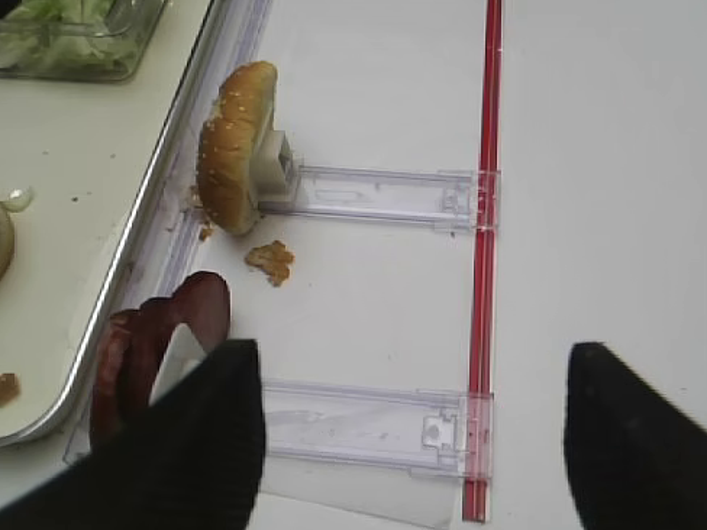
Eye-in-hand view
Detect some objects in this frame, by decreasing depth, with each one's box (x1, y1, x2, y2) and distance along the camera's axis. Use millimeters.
1. brown food crumb: [245, 240, 294, 287], 379 mm
2. bread bun: [196, 61, 277, 236], 336 mm

